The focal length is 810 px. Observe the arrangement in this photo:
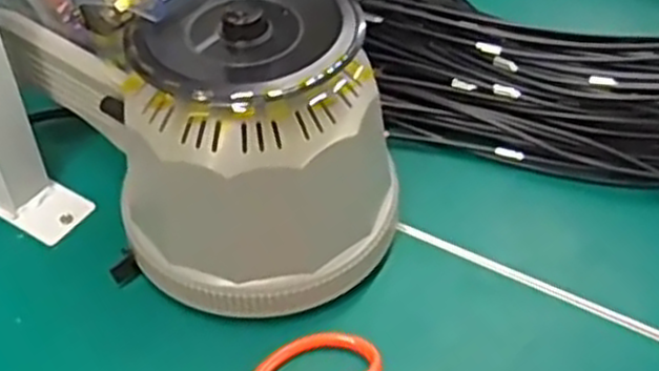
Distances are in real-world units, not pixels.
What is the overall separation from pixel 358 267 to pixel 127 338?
0.133 meters

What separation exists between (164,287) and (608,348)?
0.241 meters

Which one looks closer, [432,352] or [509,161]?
[432,352]

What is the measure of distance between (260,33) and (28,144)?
17.9 cm

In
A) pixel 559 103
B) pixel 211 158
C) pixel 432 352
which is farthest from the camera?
pixel 559 103

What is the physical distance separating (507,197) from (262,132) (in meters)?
0.194

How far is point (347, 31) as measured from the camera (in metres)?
0.401

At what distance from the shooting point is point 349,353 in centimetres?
43.5

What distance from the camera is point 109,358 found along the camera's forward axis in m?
0.443

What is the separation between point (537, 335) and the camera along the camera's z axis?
0.447 metres

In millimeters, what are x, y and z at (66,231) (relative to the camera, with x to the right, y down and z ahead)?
(-162, 28, 501)

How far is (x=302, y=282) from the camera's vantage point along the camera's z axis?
443 mm

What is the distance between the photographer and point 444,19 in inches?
22.24

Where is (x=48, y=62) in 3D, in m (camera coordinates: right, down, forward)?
(-0.166, -0.073, 0.475)

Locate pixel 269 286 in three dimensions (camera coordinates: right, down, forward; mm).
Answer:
(-32, 54, 439)

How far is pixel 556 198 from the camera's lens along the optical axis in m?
0.513

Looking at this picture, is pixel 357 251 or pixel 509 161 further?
pixel 509 161

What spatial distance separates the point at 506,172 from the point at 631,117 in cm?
8.3

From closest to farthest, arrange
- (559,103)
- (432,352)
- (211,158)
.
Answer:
1. (211,158)
2. (432,352)
3. (559,103)

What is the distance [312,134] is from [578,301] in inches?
7.18

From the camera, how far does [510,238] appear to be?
0.498m

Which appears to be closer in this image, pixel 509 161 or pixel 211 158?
pixel 211 158

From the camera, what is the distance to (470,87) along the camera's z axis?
539mm
